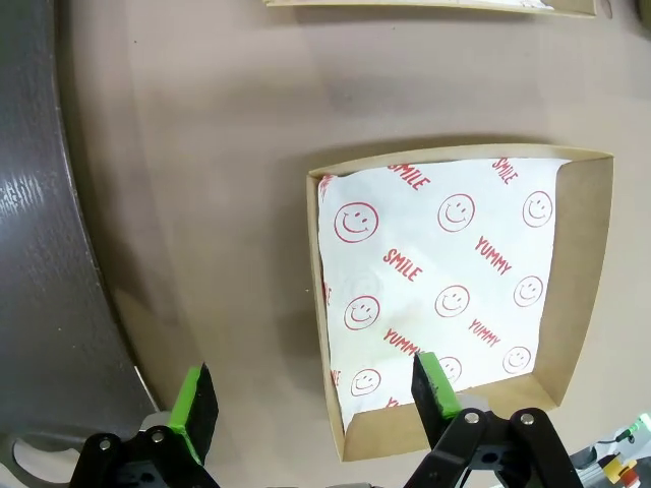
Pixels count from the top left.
For this image, determine the depth of the spot at column 81, row 229. Use centimetres.

13.8 centimeters

How far is the spot at column 409, row 50 from me, looking through this camera? Use centimetres.

12.9 centimeters

quick q: the spot at column 253, row 144 under 7 centimeters from the cam? Return a boolean.

False

